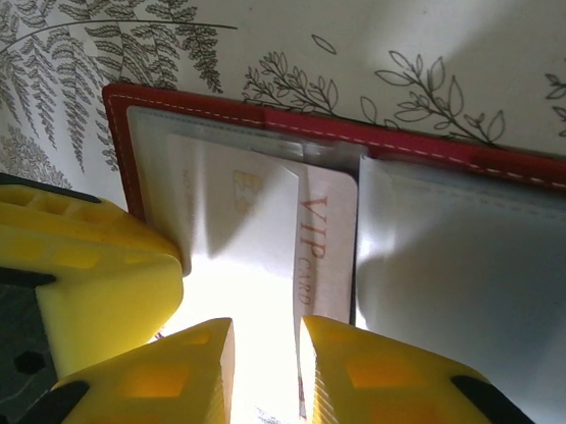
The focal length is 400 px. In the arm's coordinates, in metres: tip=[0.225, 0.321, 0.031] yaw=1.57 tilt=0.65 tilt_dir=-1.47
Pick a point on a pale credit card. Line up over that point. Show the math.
Pale credit card: pixel (229, 220)
Going straight down, the gripper lands at: (299, 301)
Gap right in the picture ≈ -0.021 m
Gap up in the picture ≈ 0.018 m
Picture right, in the arm's axes = (cos(yaw), sin(yaw)) = (cos(1.57), sin(1.57)) = (0.001, 1.000)
Picture up, in the arm's axes = (-sin(yaw), cos(yaw)) = (-1.000, 0.001)
Move = gap right * picture right + gap up * picture up = -0.021 * (0.001, 1.000) + 0.018 * (-1.000, 0.001) = (-0.018, -0.021) m
New position = tip + move = (0.225, 0.321) + (-0.018, -0.021) = (0.207, 0.300) m
Length of the move = sqrt((-0.018)^2 + (-0.021)^2) = 0.028 m
Already lined up (within 0.02 m)? 0.028 >= 0.02, so no
